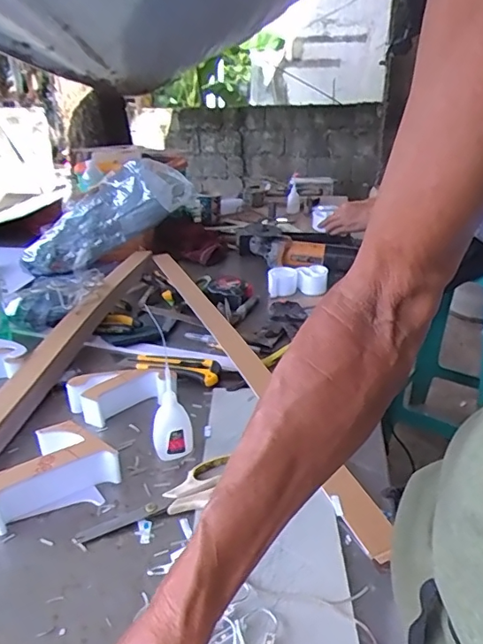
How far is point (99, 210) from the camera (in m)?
1.108
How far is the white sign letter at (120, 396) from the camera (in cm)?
68.0
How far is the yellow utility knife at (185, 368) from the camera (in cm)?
75.9
